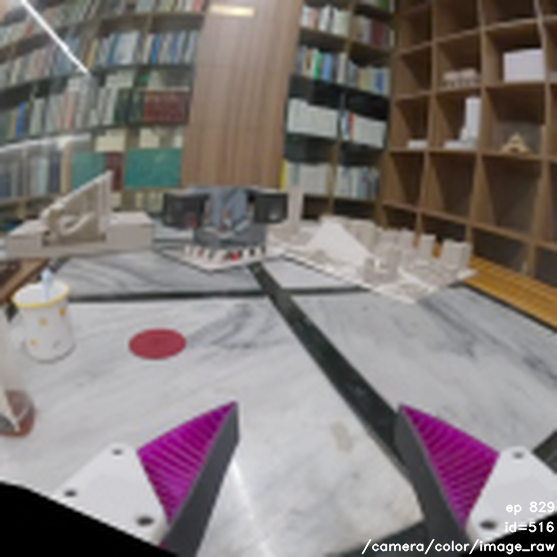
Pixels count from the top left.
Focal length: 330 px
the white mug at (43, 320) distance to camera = 36 centimetres
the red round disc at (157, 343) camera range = 48 centimetres
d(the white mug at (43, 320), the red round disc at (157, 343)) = 18 centimetres
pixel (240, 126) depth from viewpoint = 228 centimetres
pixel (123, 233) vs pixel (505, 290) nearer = pixel (123, 233)
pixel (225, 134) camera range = 227 centimetres
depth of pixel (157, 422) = 32 centimetres
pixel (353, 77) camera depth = 242 centimetres
